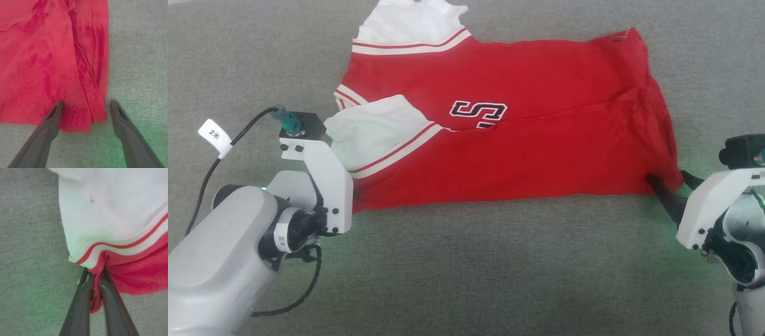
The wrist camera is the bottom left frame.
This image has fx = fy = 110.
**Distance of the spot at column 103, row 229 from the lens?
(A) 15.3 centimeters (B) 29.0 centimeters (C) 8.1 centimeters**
(C)

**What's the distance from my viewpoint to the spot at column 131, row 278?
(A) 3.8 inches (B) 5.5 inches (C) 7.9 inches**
(A)

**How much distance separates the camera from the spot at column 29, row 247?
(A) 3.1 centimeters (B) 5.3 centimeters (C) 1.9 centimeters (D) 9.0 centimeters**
(D)

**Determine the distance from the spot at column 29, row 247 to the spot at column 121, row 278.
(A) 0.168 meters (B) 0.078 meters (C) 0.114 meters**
(B)

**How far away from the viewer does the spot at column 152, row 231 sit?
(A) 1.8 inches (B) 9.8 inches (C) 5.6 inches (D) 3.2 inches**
(D)

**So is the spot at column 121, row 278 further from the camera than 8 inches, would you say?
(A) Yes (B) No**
(B)

